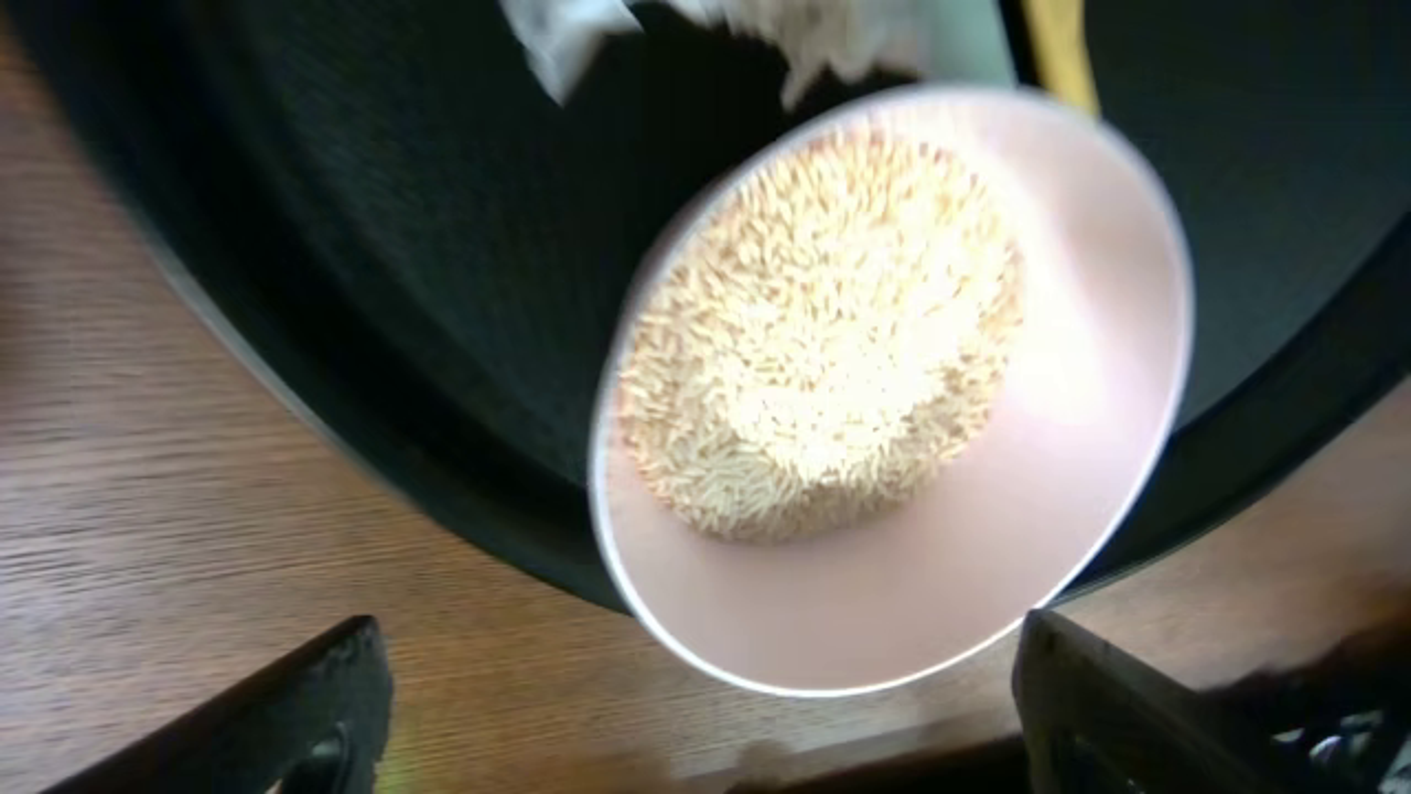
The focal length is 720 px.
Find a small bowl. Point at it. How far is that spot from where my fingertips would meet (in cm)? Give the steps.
Where the fingertips would meet: pixel (701, 651), depth ≈ 9.5 cm
Small bowl: pixel (841, 614), depth ≈ 16.1 cm
Forward = object depth − fingertip depth = 16.1 − 9.5 = 6.6 cm
Right of the fingertips ≈ 3.1 cm
Down from the fingertips ≈ 1.5 cm
Distance = √(forward² + right² + down²) = √(6.6² + 3.1² + 1.5²) = 7.4 cm
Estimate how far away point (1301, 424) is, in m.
0.216
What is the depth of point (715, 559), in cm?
16.4
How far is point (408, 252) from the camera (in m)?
0.136
